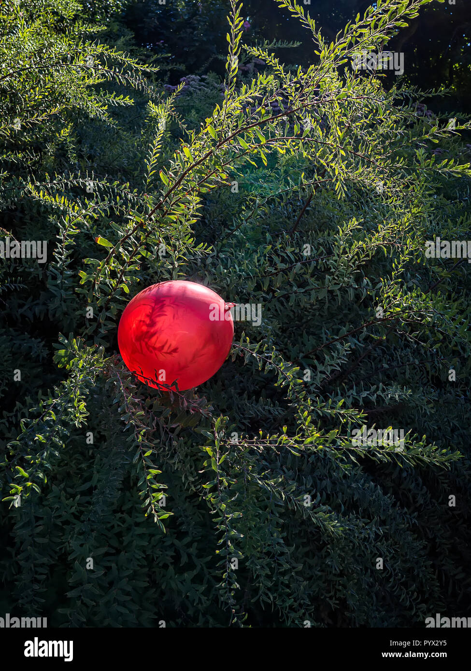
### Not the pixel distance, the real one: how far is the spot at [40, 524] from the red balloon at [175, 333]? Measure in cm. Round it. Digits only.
48

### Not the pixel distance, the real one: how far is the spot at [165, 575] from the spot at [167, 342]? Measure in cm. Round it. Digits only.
51

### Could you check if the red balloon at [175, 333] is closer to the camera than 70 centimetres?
No

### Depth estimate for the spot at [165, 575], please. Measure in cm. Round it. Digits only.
142

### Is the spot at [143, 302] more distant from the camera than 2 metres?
No

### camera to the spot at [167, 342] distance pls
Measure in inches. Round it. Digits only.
51

